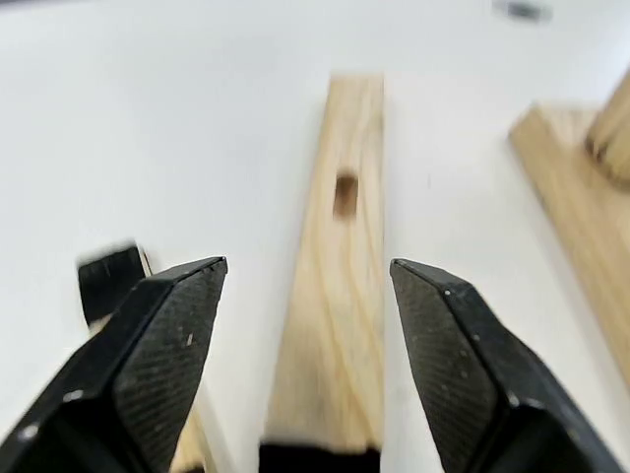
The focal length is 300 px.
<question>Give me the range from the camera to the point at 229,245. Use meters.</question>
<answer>The depth is 0.164 meters.</answer>
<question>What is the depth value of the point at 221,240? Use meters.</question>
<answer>About 0.166 meters.</answer>
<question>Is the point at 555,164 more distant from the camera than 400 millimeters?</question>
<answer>No</answer>
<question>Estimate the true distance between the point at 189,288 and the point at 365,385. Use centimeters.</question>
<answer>They're about 7.6 centimeters apart.</answer>
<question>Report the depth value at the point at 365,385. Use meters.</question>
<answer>It's about 0.112 meters away.</answer>
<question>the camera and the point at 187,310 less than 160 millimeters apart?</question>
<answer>Yes</answer>
